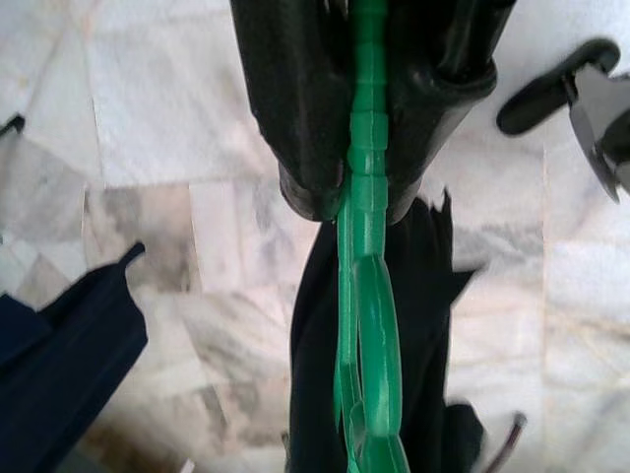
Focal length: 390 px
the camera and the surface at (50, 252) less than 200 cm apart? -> yes
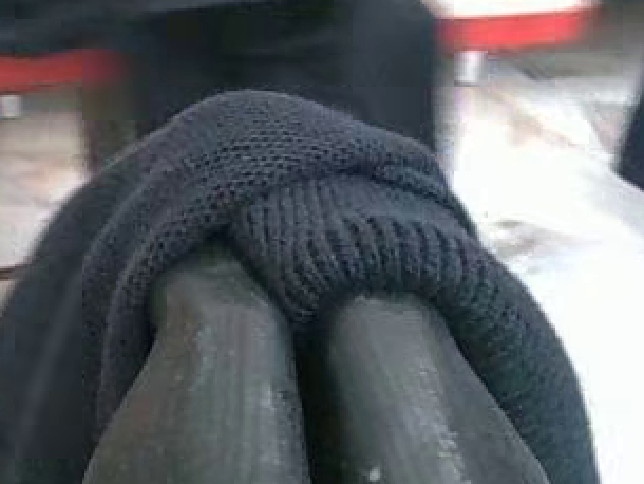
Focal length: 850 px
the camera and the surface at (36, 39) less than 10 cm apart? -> no
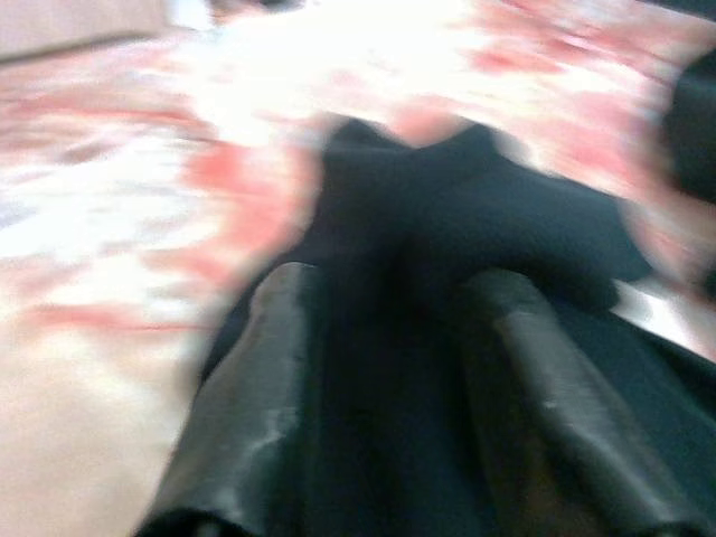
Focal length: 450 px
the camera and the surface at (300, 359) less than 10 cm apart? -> yes
